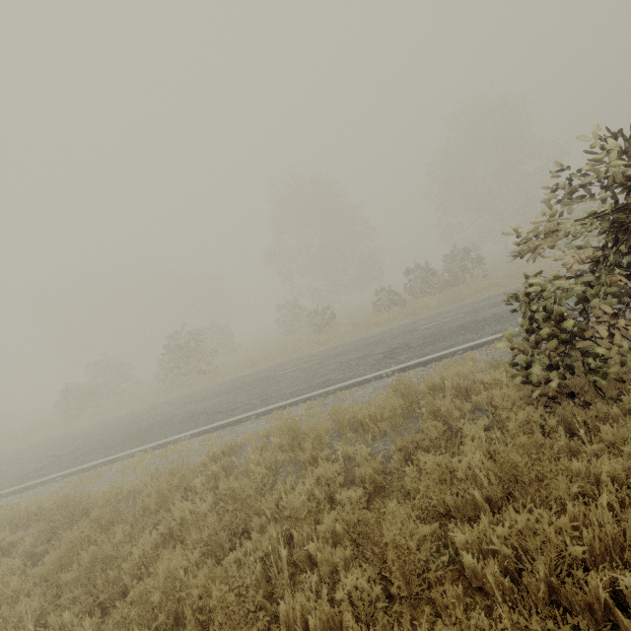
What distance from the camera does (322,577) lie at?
3.35 metres

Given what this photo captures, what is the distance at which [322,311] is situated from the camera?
73.2ft

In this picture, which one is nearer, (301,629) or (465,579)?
(301,629)

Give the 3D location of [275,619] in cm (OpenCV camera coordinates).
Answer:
(-39, 295, 306)

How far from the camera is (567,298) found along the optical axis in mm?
3672

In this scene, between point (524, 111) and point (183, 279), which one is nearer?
point (524, 111)

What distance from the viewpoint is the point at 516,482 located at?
3492 millimetres

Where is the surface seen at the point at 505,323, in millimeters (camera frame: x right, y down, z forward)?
(5527, 244, 9188)

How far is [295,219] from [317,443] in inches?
1353

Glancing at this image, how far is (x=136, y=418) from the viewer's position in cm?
1288

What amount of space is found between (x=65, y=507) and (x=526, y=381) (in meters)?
7.79

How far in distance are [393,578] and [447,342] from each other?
24.1 ft

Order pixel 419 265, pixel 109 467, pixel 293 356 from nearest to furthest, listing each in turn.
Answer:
pixel 109 467 < pixel 293 356 < pixel 419 265

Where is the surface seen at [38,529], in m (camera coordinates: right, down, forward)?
(-4.84, 3.75, 5.52)

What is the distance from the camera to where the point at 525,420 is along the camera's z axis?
4.39m

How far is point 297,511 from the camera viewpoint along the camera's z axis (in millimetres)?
3805

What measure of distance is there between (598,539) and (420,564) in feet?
4.77

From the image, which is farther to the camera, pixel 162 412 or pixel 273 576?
pixel 162 412

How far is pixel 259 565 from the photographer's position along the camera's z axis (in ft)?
11.1

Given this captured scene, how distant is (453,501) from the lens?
138 inches

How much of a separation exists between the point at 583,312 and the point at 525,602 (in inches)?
129

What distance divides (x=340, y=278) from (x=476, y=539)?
33.5m

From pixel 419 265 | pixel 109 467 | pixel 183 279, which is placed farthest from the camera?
pixel 183 279
